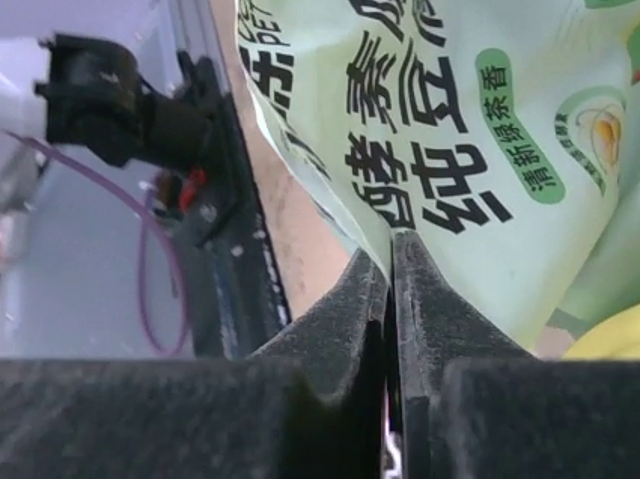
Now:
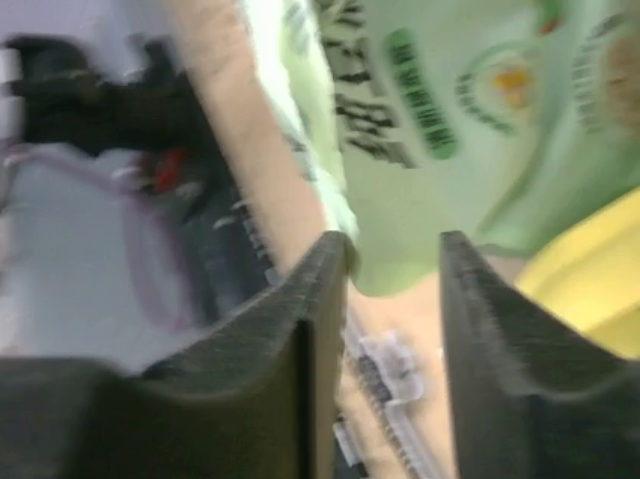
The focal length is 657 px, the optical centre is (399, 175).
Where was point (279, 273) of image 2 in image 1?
[292, 308]
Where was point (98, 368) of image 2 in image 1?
on the gripper
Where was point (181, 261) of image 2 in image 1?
[190, 285]
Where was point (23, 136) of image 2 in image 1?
[47, 137]
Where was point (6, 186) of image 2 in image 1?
[33, 181]
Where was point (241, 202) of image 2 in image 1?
[265, 232]
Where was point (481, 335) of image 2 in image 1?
on the gripper
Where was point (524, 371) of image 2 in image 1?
on the gripper
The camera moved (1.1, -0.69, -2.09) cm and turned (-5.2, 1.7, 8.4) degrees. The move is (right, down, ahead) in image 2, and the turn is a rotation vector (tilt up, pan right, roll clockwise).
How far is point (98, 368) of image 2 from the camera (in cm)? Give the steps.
Match in image 1: it moves with the camera, so can't triangulate
Estimated depth ≈ 3.5 cm
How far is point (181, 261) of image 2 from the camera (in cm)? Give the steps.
Match in image 1: (190, 285)
Lens distortion: small
Without the rotation = (190, 285) rotated by (5.2, -1.7, -8.4) degrees = (185, 256)
Parallax in y = 256 - 261 = -5 px, too small to triangulate
Estimated depth ≈ 58.6 cm
